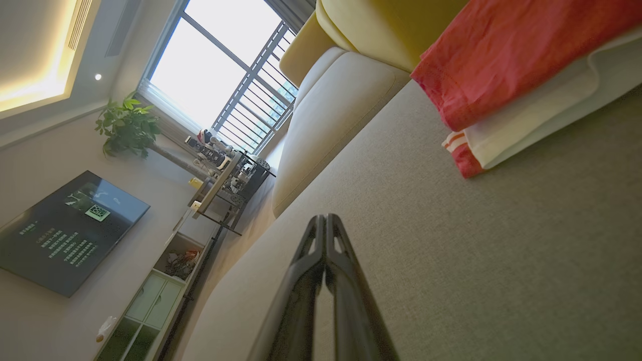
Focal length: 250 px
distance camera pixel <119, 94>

about 360.5 centimeters

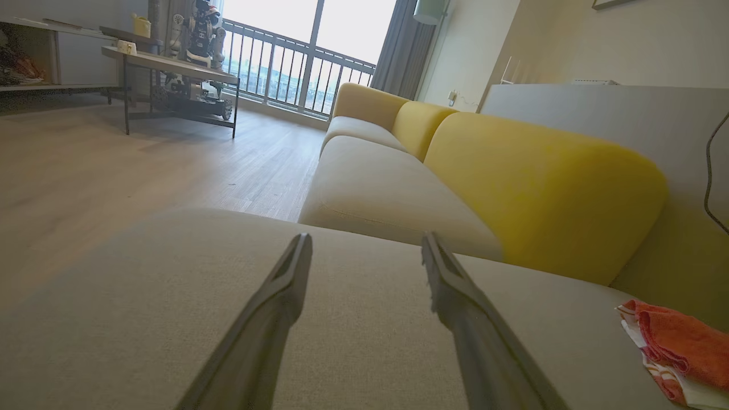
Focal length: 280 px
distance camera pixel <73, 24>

about 188.5 centimeters

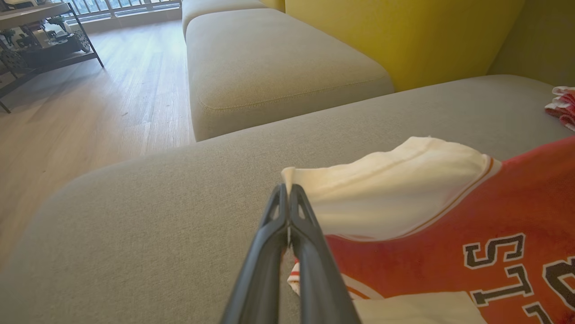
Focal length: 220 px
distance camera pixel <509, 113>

about 36.9 centimeters

